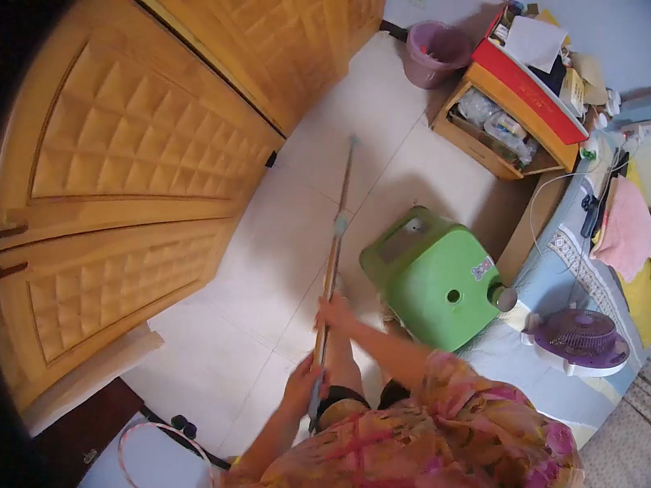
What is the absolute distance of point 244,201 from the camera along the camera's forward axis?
1.005 metres

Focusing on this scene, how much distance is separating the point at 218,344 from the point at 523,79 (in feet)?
5.688

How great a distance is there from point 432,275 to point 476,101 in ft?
1.906

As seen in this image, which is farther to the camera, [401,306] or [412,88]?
[412,88]

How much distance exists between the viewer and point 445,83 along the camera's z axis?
2.643 feet

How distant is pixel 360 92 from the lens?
3.149 feet

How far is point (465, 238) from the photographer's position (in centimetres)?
56.7

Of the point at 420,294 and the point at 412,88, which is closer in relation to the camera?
the point at 420,294

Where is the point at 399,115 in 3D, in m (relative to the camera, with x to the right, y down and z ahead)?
(0.311, -0.579, 0.975)

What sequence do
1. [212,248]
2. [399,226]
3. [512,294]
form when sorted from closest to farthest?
[512,294] → [399,226] → [212,248]

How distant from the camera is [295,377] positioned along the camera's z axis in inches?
15.52

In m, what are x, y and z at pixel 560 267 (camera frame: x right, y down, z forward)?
(0.706, 0.067, 0.501)

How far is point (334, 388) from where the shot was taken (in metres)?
0.569

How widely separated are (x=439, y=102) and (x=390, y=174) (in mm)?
412

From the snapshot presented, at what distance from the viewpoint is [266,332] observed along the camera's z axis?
1179 mm

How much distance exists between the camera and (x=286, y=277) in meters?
1.112

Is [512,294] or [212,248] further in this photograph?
[212,248]

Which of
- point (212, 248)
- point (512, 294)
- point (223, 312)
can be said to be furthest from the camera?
point (223, 312)

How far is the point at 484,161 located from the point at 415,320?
714 mm

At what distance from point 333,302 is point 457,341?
417mm

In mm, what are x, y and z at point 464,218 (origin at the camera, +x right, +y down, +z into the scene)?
(617, -120, 989)

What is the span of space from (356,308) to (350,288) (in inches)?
3.58

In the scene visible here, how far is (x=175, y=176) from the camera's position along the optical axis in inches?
20.39
